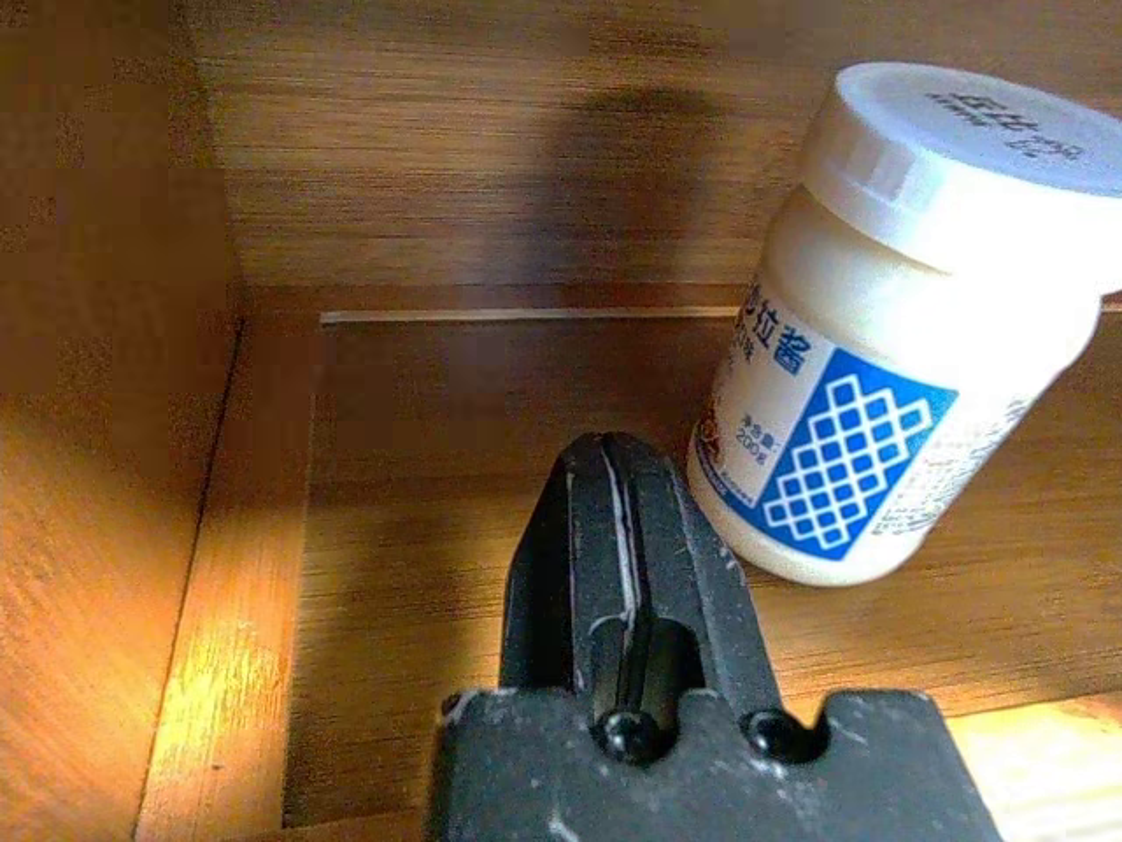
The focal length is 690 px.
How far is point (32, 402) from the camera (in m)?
0.086
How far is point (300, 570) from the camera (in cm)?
14.9
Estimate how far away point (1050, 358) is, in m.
0.116
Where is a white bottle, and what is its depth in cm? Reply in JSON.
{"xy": [940, 264], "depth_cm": 10.7}
